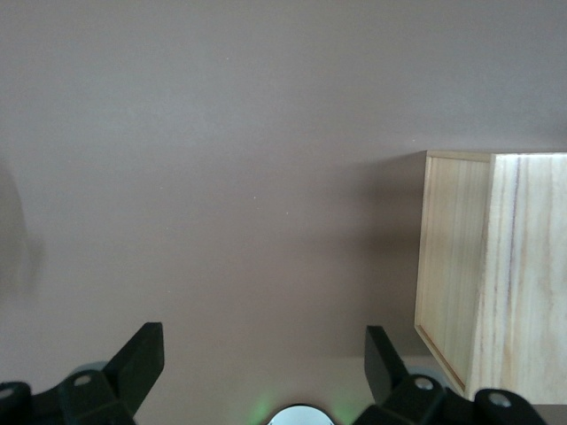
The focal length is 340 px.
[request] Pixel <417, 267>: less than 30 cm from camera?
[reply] No.
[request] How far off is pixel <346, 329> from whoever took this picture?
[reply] ~68.2 cm.
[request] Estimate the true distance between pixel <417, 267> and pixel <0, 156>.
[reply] ~79.9 cm.
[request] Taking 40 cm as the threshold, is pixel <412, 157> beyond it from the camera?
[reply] Yes.
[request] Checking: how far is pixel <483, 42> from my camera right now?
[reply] ~57.1 cm.
